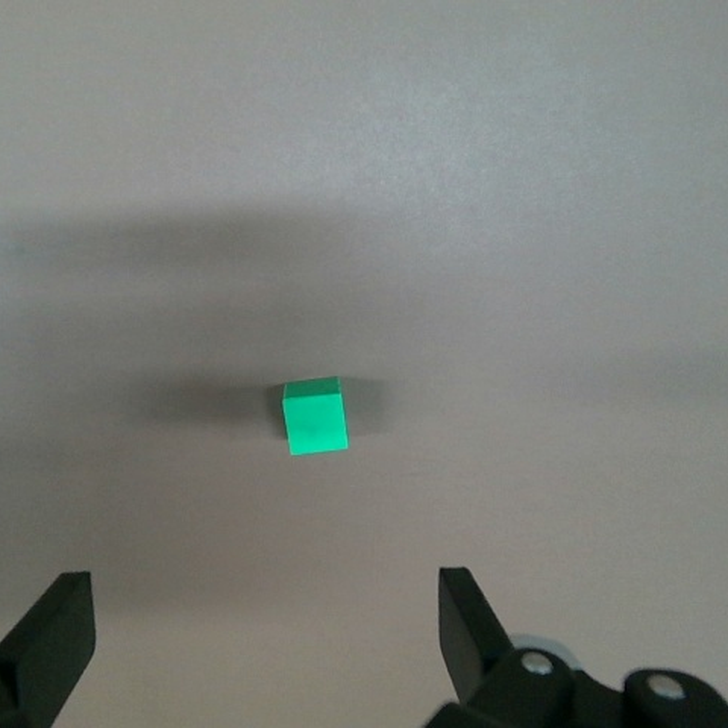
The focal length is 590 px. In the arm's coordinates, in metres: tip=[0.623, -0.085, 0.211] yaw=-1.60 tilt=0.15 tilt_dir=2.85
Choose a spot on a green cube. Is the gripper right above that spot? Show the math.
Green cube: pixel (316, 417)
Spot straight below the gripper: (298, 369)
Gap right in the image ≈ 0.012 m
Gap up in the image ≈ -0.021 m
Image right, in the arm's axes = (cos(yaw), sin(yaw)) = (cos(-1.60), sin(-1.60)) = (-0.029, -1.000)
Image up, in the arm's axes = (-sin(yaw), cos(yaw)) = (1.000, -0.029)
Move = gap right × image right + gap up × image up = 0.012 × (-0.029, -1.000) + (-0.021) × (1.000, -0.029) = (-0.021, -0.011) m
New position = tip + move = (0.623, -0.085) + (-0.021, -0.011) = (0.602, -0.096) m
Length of the move = √((-0.021)² + (-0.011)²) = 0.024 m
Lined up (within 0.02 m)? 0.024 ≥ 0.02, so no
